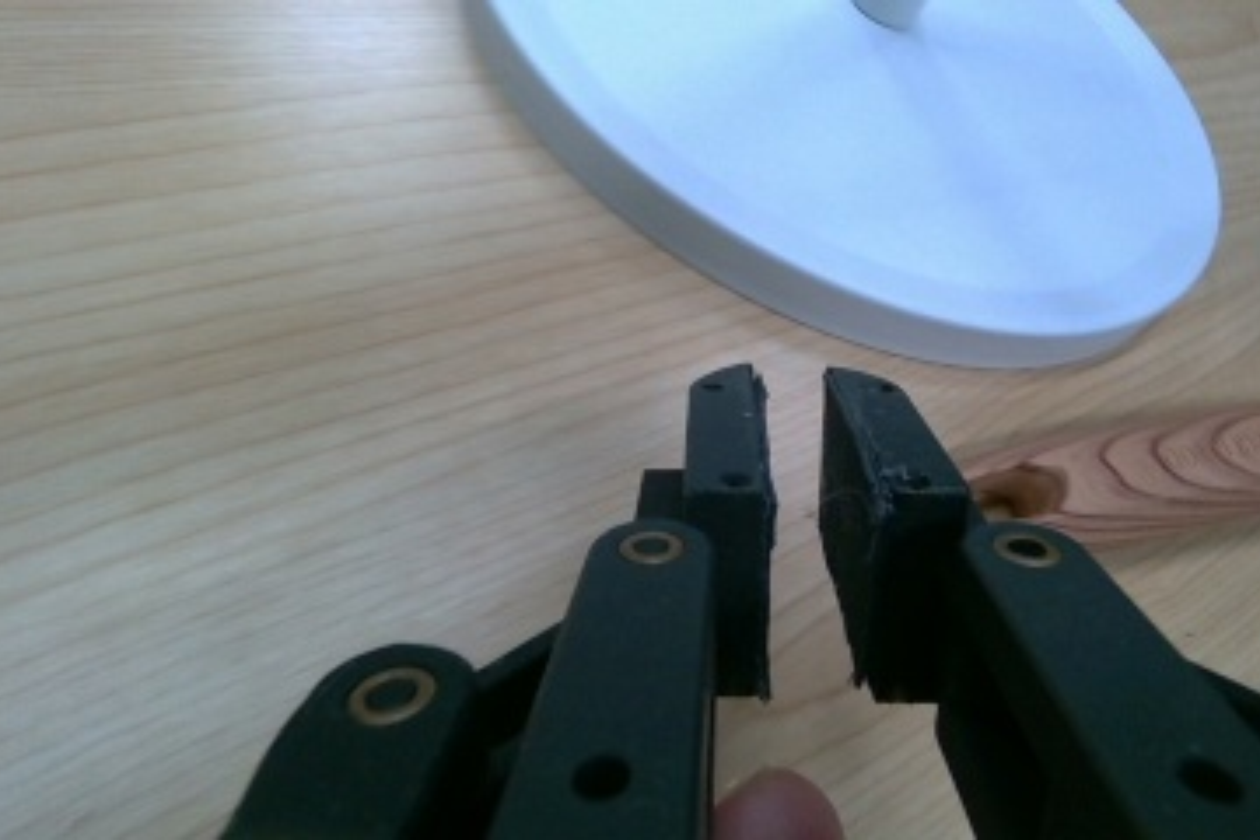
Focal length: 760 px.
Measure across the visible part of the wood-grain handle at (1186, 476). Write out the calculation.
True size ≈ 2.0 cm
Opposite edges: (1177, 421), (1194, 521)
Size in pixels = √((1194 - 1177)² + (521 - 421)²) = 101 px
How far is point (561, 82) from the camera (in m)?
0.140
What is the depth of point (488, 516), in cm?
10.9
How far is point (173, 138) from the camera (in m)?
0.122
